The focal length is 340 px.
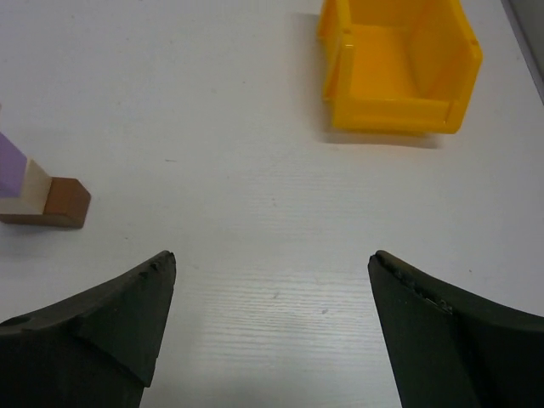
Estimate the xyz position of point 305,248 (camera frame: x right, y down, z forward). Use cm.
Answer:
(2.4, 3.4, 27.1)

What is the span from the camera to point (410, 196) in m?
0.30

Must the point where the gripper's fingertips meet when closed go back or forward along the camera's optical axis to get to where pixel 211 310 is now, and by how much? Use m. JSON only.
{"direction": "forward", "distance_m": 0.095}

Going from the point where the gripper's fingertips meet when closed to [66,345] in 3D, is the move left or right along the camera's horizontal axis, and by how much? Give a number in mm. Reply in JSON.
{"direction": "left", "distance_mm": 43}

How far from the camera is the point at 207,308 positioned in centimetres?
24.4

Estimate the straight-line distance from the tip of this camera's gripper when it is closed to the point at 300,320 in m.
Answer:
0.12

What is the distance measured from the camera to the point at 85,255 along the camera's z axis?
25.0cm

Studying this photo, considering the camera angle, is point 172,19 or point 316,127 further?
point 172,19

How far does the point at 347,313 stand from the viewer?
0.25 meters

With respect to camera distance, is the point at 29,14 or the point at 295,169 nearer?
the point at 295,169

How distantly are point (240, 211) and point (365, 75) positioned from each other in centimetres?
20.6

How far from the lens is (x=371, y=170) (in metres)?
0.31

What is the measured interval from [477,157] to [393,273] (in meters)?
0.27

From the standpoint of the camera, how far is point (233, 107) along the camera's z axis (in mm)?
322

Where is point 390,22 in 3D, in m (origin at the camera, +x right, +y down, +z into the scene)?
(0.131, -0.210, 0.378)

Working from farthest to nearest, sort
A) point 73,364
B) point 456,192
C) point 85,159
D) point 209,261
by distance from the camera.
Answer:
point 456,192, point 85,159, point 209,261, point 73,364

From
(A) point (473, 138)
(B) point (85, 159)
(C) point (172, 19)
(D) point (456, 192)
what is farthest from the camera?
(C) point (172, 19)

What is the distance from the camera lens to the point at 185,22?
1.189 feet

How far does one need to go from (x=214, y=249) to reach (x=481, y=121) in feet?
1.00

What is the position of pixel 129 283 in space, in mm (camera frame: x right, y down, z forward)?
(-46, 24, 105)

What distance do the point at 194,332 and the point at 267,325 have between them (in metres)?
0.05

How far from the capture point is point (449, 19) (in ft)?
1.01

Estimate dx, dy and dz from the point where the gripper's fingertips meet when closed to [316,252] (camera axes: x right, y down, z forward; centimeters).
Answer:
(3.5, 1.4, 12.2)

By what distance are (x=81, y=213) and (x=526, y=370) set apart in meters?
0.28

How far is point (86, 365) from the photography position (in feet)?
0.26

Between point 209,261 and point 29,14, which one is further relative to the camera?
point 29,14

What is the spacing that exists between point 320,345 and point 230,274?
0.08m
